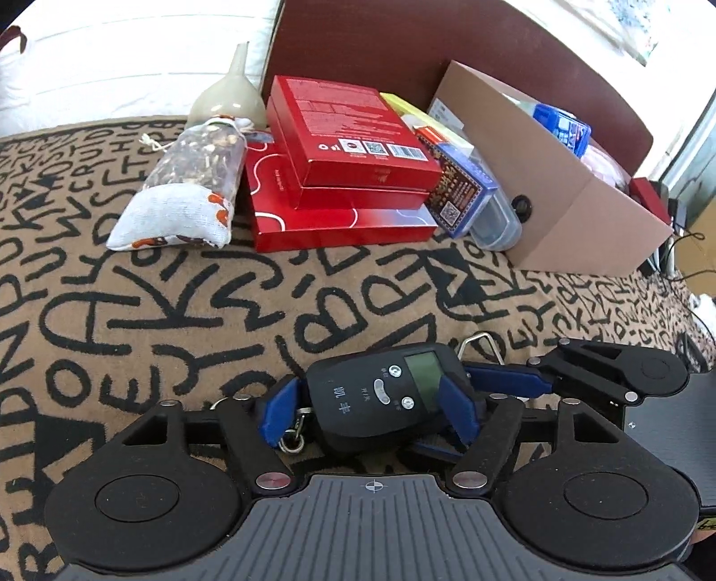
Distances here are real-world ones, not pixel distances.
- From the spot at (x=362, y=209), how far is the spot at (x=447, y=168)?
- Just about 88 millimetres.
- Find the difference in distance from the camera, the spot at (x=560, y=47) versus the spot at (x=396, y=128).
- By about 100 millimetres.
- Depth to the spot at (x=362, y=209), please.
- Estimated at 227 millimetres.
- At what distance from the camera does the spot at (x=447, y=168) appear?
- Maybe 256 millimetres.
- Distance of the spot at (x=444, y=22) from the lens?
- Maybe 294 millimetres.
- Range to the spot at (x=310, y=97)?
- It's about 221 millimetres away.
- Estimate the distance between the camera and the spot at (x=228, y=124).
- Maybe 195 millimetres.
